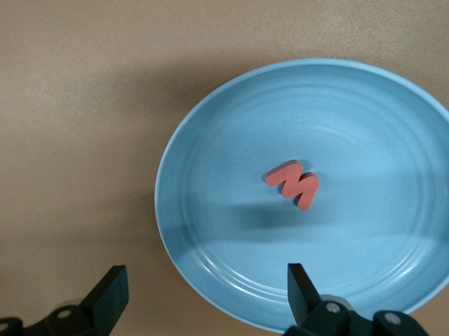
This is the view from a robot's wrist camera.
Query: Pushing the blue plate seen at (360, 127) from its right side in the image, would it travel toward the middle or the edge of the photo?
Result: The middle.
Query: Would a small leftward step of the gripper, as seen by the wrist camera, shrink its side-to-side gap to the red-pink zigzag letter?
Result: No.
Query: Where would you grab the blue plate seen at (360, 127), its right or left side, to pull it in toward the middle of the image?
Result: Left.
